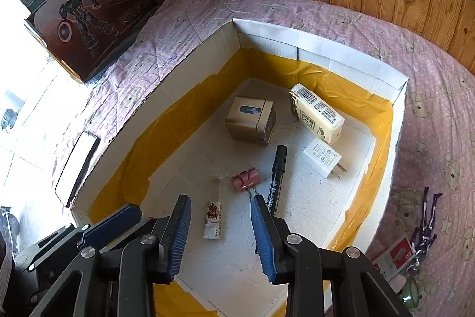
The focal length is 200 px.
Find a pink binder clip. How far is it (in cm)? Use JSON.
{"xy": [246, 178], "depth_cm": 24.5}
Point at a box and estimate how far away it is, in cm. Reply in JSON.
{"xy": [319, 46], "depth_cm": 17.5}
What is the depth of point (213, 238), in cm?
22.3
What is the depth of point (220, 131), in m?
0.294
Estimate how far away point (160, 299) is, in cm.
14.4
